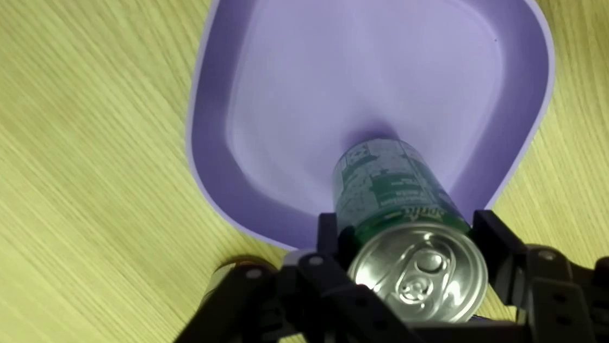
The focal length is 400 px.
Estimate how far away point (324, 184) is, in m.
0.266
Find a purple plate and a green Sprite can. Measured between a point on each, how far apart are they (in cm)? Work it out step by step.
Purple plate: pixel (326, 74), depth ≈ 23.5 cm
Green Sprite can: pixel (418, 262), depth ≈ 14.6 cm
Offset in the image plane ≈ 10.1 cm
Depth offset = 23.5 − 14.6 = 8.9 cm
Total distance = √(offset in the image plane² + depth offset²) = √(10.1² + 8.9²) = 13.5 cm
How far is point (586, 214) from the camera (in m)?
0.279
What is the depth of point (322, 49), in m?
0.229
